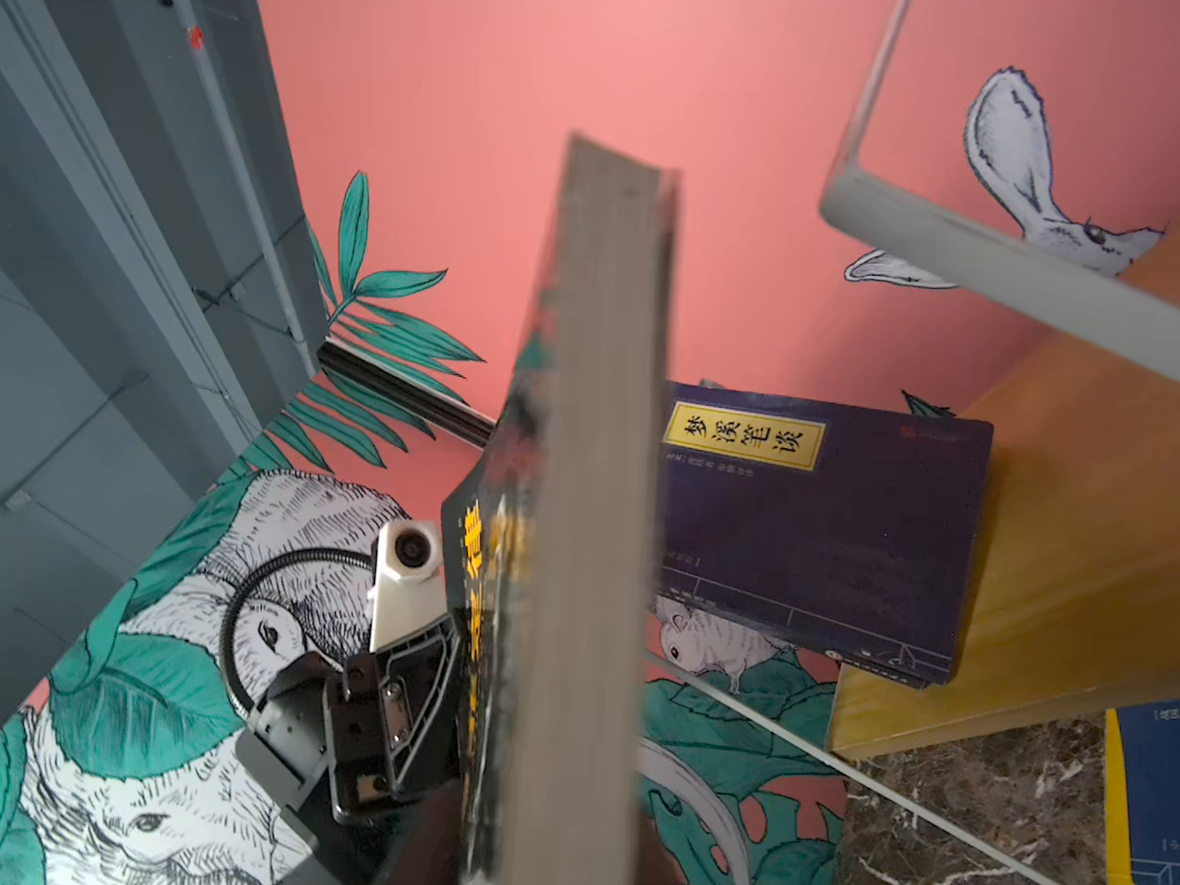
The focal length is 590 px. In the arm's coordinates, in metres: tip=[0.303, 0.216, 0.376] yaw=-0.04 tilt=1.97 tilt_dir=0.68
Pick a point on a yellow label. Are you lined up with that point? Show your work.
Yellow label: at (745, 437)
Spot straight below the gripper: below the image
Gap right in the image ≈ 0.217 m
Gap up in the image ≈ 0.205 m
Image right, in the arm's axes = (cos(yaw), sin(yaw)) = (cos(-0.04), sin(-0.04)) = (0.999, -0.040)
Image up, in the arm's axes = (-sin(yaw), cos(yaw)) = (0.040, 0.999)
Move = gap right × image right + gap up × image up = 0.217 × (0.999, -0.040) + 0.205 × (0.040, 0.999) = (0.225, 0.196) m
Goal = tip + move = (0.303, 0.216) + (0.225, 0.196) = (0.528, 0.412) m
Length of the move = √(0.225² + 0.196²) = 0.298 m
Lined up (within 0.02 m)? 0.298 ≥ 0.02, so no
